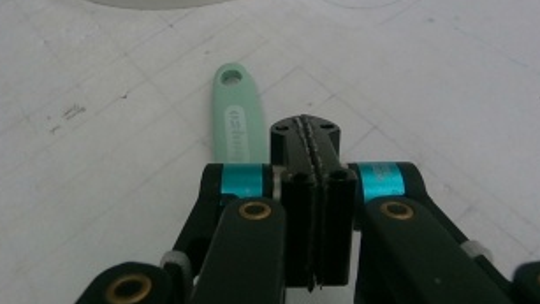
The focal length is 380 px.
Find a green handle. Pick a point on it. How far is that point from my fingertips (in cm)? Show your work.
Where the fingertips would meet: pixel (293, 163), depth ≈ 11.2 cm
Green handle: pixel (240, 130), depth ≈ 14.0 cm
Ahead = object depth − fingertip depth = 14.0 − 11.2 = 2.8 cm
Right of the fingertips ≈ -1.7 cm
Down from the fingertips ≈ -1.0 cm
Total distance = √(ahead² + right² + down²) = √(2.8² + (-1.7)² + (-1.0)²) = 3.4 cm
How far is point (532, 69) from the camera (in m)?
0.14
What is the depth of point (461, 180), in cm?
12.4
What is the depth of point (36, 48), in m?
0.18
